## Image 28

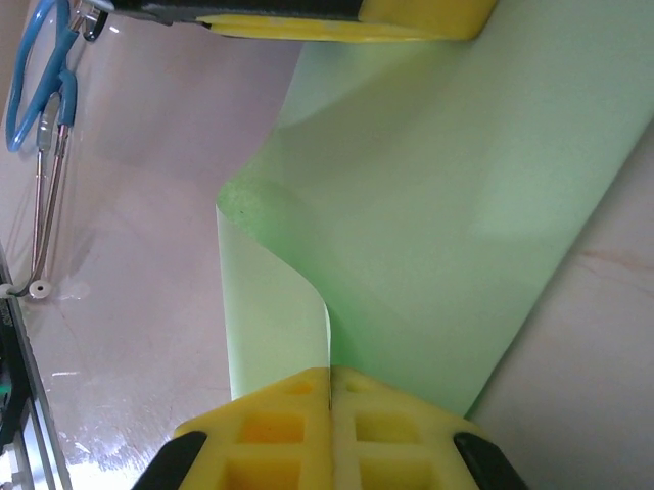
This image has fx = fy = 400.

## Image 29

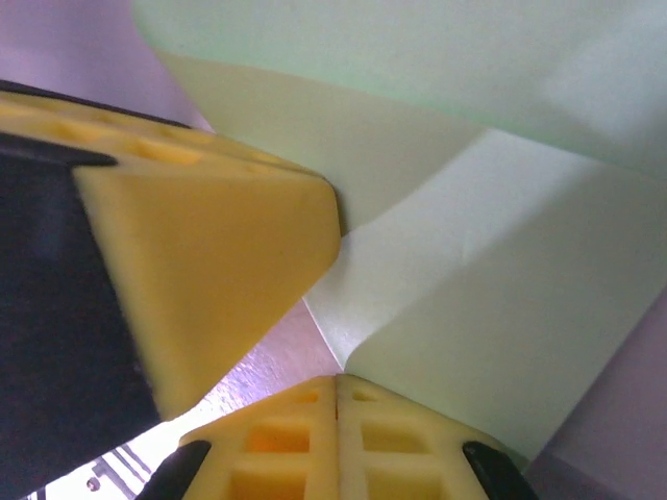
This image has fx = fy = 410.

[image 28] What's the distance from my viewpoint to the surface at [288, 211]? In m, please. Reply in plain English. The camera is 0.125 metres from the surface at [288, 211].
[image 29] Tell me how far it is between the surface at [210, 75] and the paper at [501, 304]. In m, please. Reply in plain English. 0.071 metres
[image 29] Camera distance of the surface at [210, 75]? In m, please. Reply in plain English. Close to 0.083 metres.
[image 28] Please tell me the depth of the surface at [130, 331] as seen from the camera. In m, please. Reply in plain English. It's roughly 0.191 metres from the lens.
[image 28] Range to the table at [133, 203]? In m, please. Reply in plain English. Its depth is about 0.206 metres.
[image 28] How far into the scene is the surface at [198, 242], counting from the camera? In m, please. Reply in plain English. The depth is 0.159 metres.
